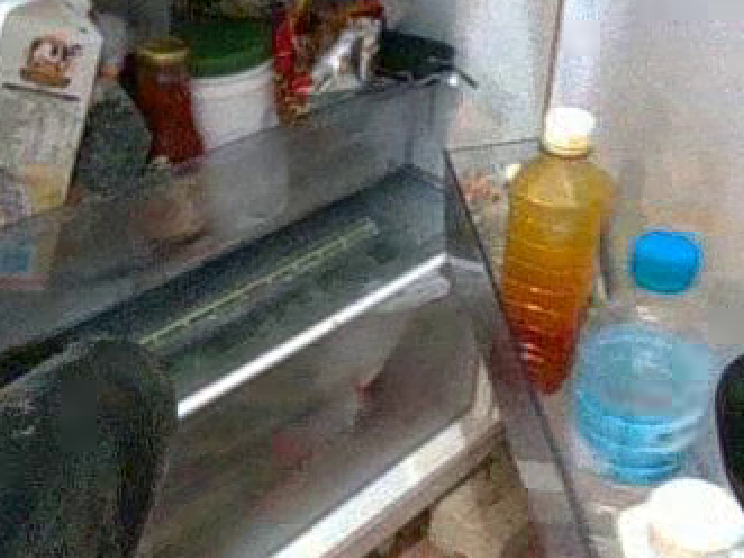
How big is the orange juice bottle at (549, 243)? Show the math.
True size ≈ 15.8 cm
Opposite edges: (523, 357), (581, 109)
Size in pixels = sqrt((581 - 523)^2 + (357 - 109)^2) = 255 px
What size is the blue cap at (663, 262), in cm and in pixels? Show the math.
True size ≈ 3.1 cm
Opposite edges: (632, 262), (700, 262)
Size in pixels = 700 - 632 = 68 px
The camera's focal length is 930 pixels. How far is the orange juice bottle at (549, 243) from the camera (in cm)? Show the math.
Distance from the camera = focal length * true size / size in pixels = 930 * 15.8 / 255 = 57.6 cm
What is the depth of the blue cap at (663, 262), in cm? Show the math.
Distance from the camera = focal length * true size / size in pixels = 930 * 3.1 / 68 = 42.4 cm
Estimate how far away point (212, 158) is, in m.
0.728
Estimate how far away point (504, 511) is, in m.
1.005
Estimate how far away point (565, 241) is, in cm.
54.3
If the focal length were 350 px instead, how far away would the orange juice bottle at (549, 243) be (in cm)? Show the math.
Distance from the camera = focal length * true size / size in pixels = 350 * 15.8 / 255 = 21.7 cm
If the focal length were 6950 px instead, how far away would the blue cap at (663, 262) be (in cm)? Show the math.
Distance from the camera = focal length * true size / size in pixels = 6950 * 3.1 / 68 = 316.8 cm
